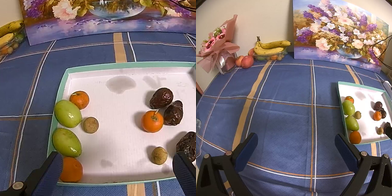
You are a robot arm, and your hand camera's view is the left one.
[request] Do you know how wide the small brown round fruit at <90, 125> is in cm?
[reply] Around 2.8 centimeters
[request] Let me know the depth of the small brown round fruit at <90, 125>. Answer in cm.
[reply] Around 24.1 centimeters
